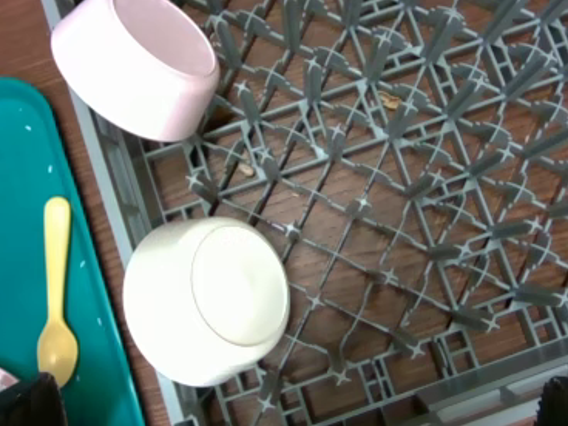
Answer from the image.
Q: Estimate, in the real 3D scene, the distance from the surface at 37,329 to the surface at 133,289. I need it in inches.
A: 6.7
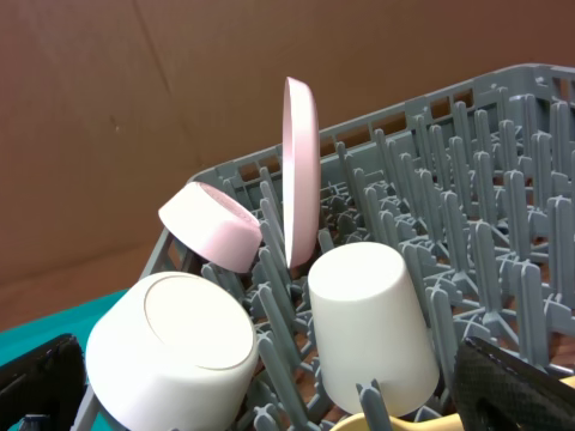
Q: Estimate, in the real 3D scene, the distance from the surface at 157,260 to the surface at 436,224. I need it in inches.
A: 10.8
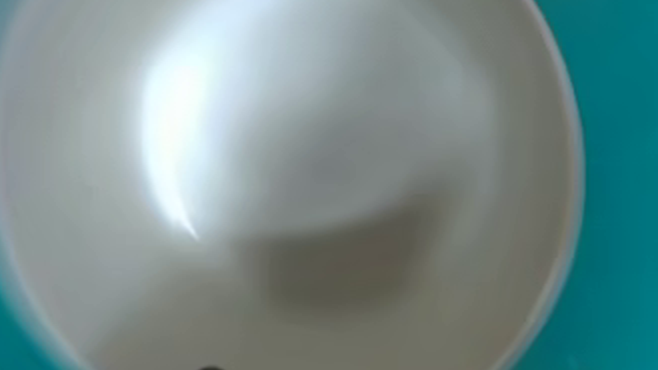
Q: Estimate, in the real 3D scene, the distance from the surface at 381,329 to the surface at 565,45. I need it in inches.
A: 3.7
